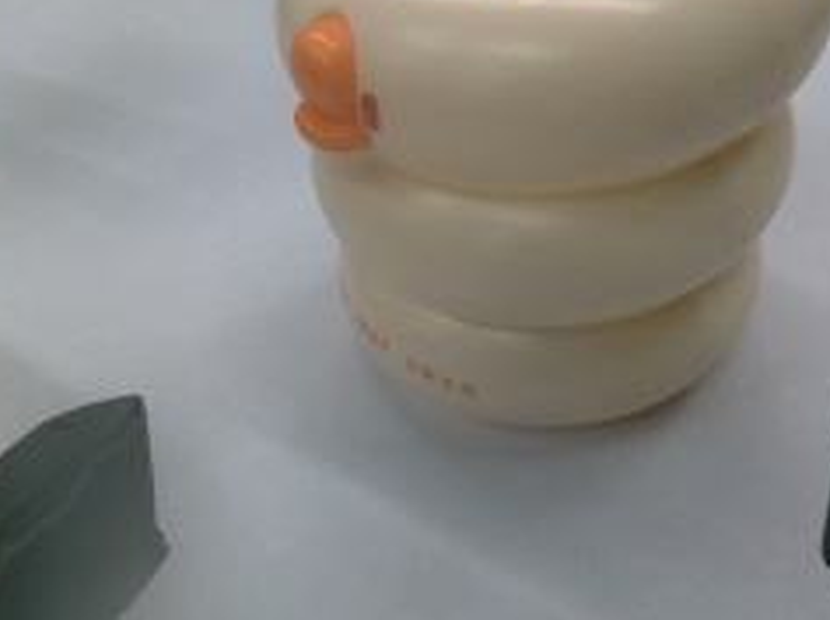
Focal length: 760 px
Prompt: From this vantage point, how far off is the orange beak? Measure in inches. Return JSON.
Response: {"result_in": 4.8}

Prompt: Whats the length of the orange beak
Measure in inches. Return JSON.
Response: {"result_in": 0.8}

Prompt: how far away is the holder at (x=555, y=187) from the orange beak at (x=334, y=89)
Measure in inches. Return JSON.
Response: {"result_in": 1.5}

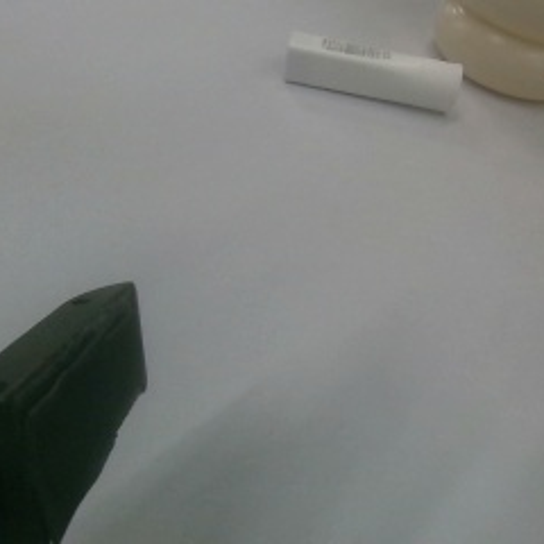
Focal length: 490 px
Prompt: From this vantage point, how far off is the pot? Measure in inches. Return JSON.
Response: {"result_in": 10.2}

Prompt: Whats the length of the white stick
Measure in inches. Return JSON.
Response: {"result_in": 3.4}

Prompt: how far away is the white stick at (x=372, y=69) from the pot at (x=538, y=51)
Measure in inches. Return JSON.
Response: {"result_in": 3.6}

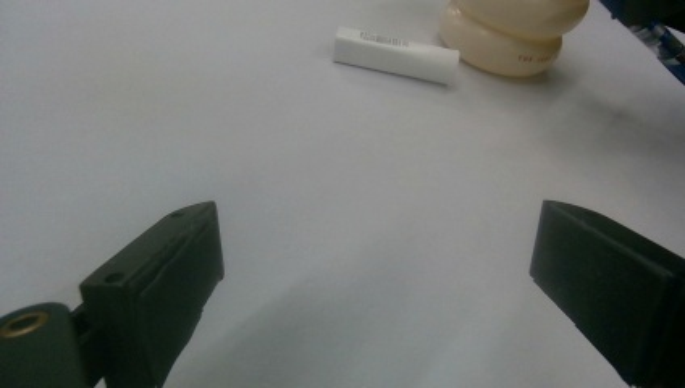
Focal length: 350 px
Prompt: From this vantage point, how far off is the tube? Measure in inches. Return JSON.
Response: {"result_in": 9.7}

Prompt: Whats the length of the tube
Measure in inches. Return JSON.
Response: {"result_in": 3.5}

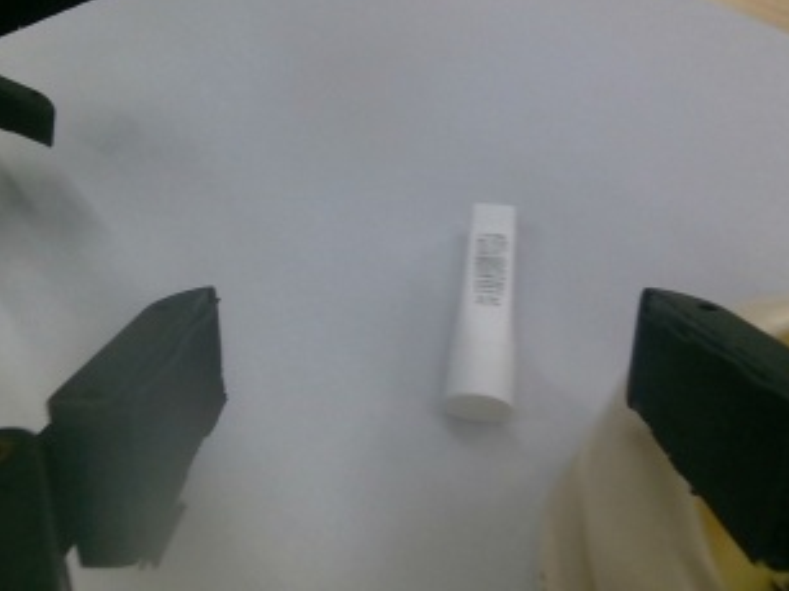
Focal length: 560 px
Prompt: From this vantage point, how far off is the tube? Measure in inches. Return JSON.
Response: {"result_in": 8.1}

